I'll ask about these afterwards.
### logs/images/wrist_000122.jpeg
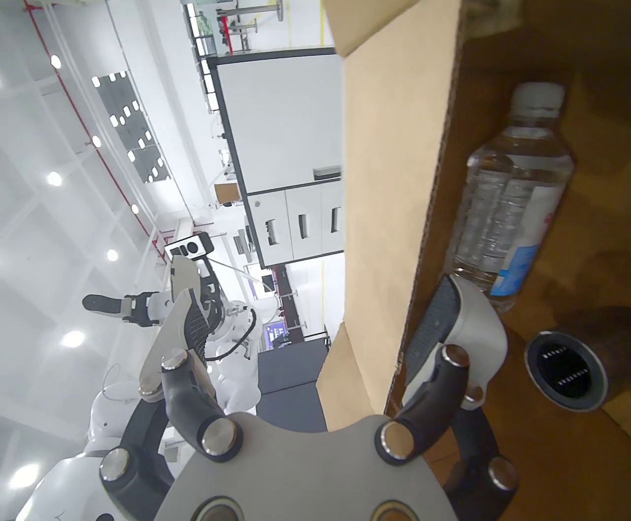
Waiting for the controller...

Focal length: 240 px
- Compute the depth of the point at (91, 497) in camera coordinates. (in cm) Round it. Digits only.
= 31
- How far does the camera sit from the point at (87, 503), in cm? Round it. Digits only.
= 30
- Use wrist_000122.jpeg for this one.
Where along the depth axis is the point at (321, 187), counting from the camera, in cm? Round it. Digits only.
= 88
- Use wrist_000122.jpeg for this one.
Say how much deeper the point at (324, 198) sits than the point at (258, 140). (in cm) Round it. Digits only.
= 21
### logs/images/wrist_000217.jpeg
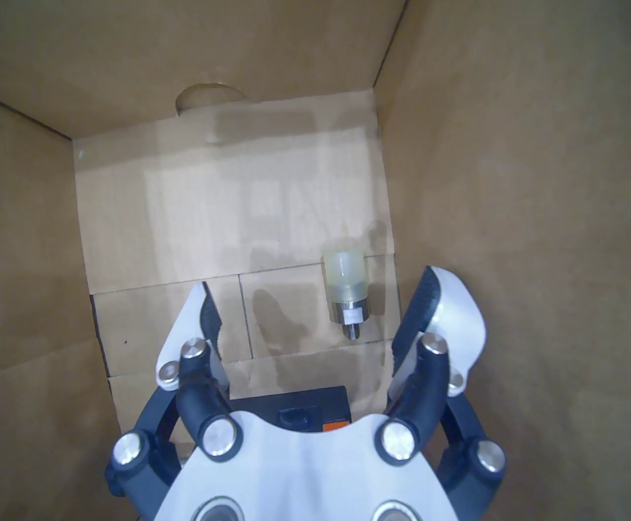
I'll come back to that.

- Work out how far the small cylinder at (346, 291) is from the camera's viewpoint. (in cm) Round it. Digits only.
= 16
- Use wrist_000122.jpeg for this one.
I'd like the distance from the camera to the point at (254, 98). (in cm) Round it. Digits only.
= 63
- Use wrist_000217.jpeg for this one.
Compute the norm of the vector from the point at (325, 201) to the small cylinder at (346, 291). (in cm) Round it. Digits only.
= 6
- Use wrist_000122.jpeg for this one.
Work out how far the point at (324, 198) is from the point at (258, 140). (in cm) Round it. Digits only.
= 32
